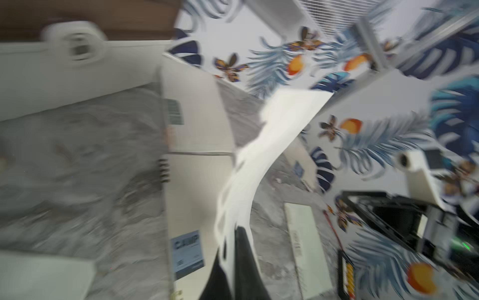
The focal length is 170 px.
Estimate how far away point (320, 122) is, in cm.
86.1
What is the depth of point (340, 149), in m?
0.765
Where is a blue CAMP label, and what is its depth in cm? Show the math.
Position in the image: (188, 249)
Endpoints: (171, 257), (202, 252)
Apparent span = sqrt((202 - 171)^2 + (257 - 252)^2) = 31 px
Actual span: about 5.3 cm
Distance from the camera = focal length * actual span / apparent span = 170 * 5.3 / 31 = 29.1 cm
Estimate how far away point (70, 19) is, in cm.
16.6
